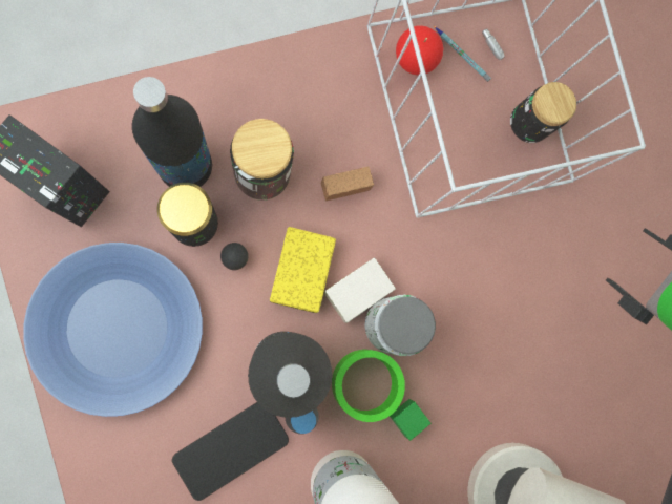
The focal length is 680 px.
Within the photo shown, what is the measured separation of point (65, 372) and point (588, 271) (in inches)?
29.55

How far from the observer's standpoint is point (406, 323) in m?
0.852

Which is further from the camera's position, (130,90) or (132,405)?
(130,90)

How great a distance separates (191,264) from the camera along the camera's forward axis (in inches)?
37.04

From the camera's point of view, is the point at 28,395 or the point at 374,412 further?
the point at 28,395

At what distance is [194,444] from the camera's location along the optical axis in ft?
2.976

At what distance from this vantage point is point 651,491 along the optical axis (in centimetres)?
97.5

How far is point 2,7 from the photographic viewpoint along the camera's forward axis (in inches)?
68.24

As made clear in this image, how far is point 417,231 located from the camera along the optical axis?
98.0cm

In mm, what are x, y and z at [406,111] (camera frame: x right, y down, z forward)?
(105, -207, 998)

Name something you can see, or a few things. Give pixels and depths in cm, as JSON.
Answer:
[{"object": "can", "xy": [188, 214], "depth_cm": 82.6}, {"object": "bottle", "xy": [289, 374], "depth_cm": 63.2}, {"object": "plug", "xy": [492, 44], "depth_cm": 101.0}, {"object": "ball", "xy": [234, 256], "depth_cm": 91.0}]

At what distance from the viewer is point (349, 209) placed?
0.973m

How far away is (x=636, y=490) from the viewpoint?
0.972 m

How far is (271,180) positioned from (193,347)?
9.94 inches

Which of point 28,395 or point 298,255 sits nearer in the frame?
point 298,255

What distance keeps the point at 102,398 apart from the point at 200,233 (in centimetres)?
26.1

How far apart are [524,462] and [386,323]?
28.8 centimetres

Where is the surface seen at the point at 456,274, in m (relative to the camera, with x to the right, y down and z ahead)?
(0.175, 0.033, 0.979)
